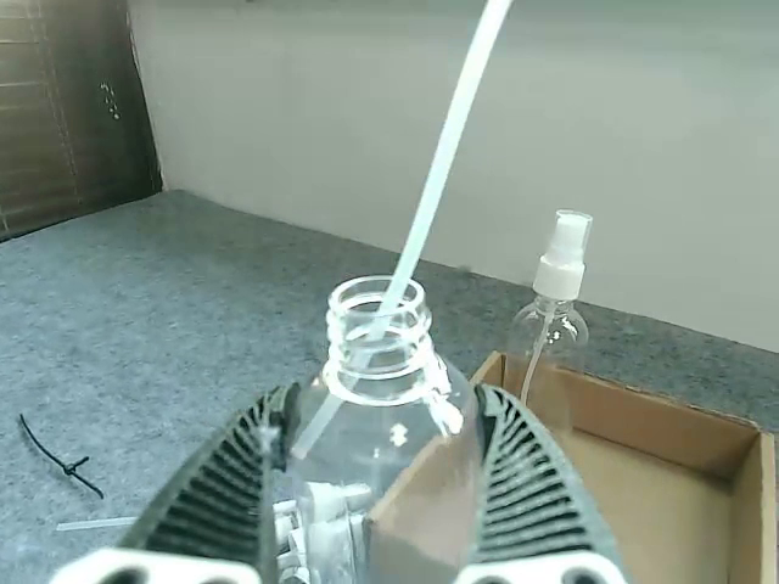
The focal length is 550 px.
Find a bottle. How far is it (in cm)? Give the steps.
Position in the image: (391, 402)
Edges: (293, 430), (476, 430)
Size in pixels = 476 − 293 = 183 px
Physical size ≈ 3.6 cm
Depth = focal length × physical size ÷ size in pixels = 550 × 3.6 ÷ 183 = 10.8 cm
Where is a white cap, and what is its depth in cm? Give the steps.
Position in the image: (561, 267)
Edges: (553, 299), (575, 211)
Size in pixels = √((575 − 553)² + (299 − 211)²) = 91 px
Physical size ≈ 4.4 cm
Depth = focal length × physical size ÷ size in pixels = 550 × 4.4 ÷ 91 = 26.6 cm
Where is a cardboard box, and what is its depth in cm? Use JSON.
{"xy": [679, 475], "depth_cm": 31.1}
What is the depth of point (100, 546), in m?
0.274
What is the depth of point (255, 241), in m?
0.600
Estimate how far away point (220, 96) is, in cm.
62.5
